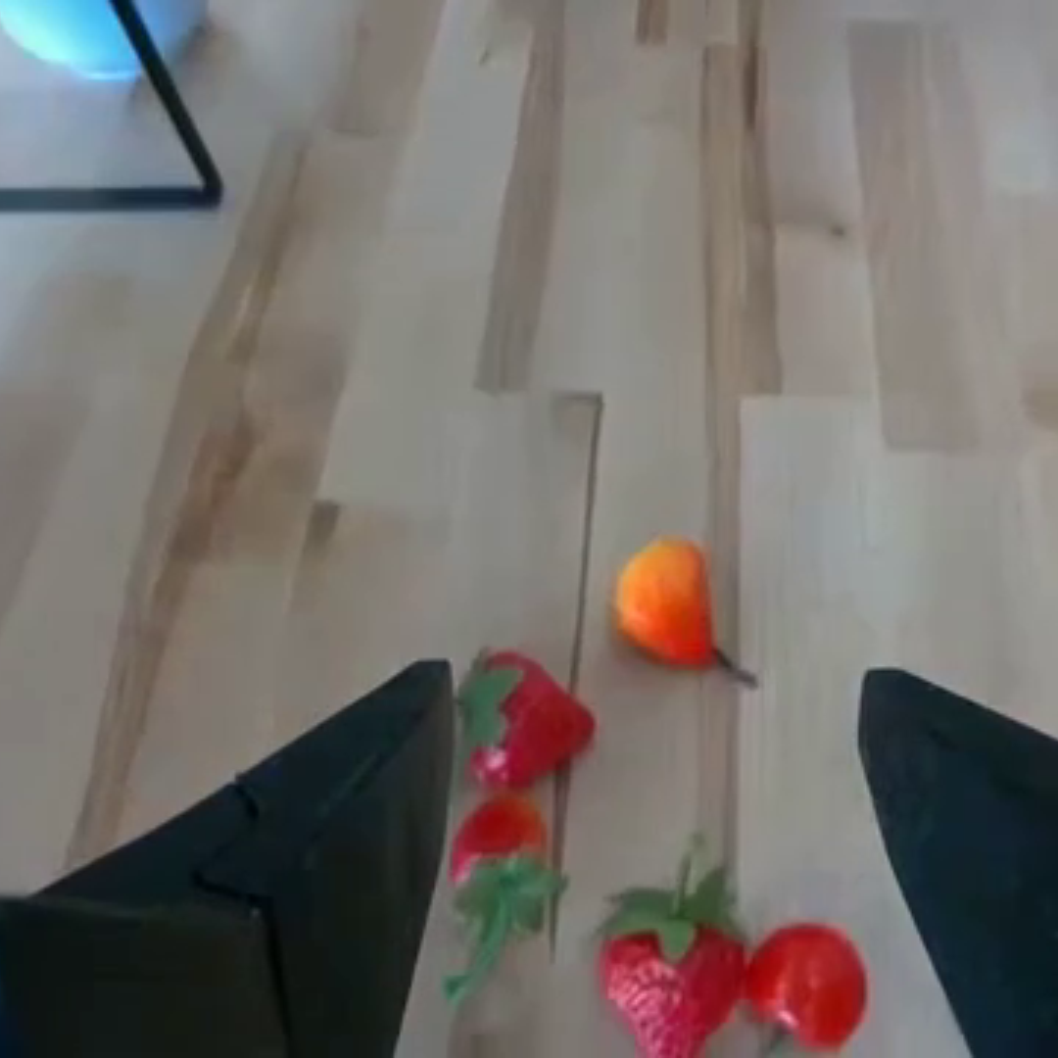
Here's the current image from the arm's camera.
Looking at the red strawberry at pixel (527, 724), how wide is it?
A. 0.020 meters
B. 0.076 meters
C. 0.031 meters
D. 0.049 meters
C. 0.031 meters
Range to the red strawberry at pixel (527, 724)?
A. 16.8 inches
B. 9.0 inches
B. 9.0 inches
